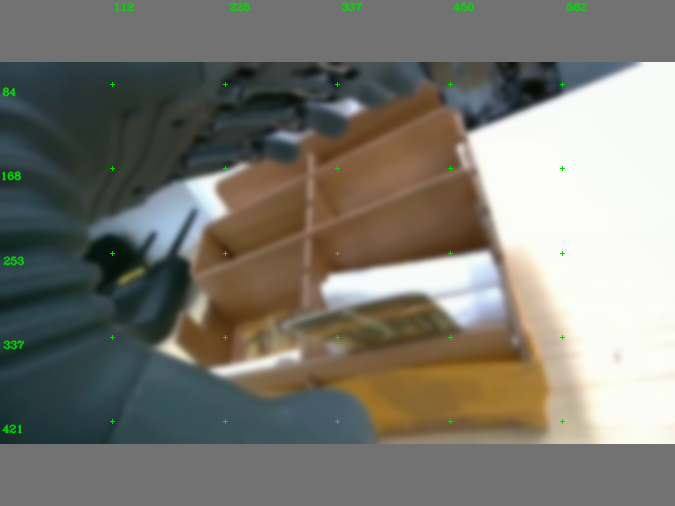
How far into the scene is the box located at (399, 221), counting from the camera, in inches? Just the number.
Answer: 7.9
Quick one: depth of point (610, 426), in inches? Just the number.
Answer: 5.9
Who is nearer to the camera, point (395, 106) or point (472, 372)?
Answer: point (472, 372)
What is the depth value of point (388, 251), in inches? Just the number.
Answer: 8.4
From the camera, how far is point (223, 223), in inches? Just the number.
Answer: 10.5
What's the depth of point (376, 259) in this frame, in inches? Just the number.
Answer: 8.6
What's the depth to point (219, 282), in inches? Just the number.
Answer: 9.5
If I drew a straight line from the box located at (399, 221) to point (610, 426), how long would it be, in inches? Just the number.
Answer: 5.4
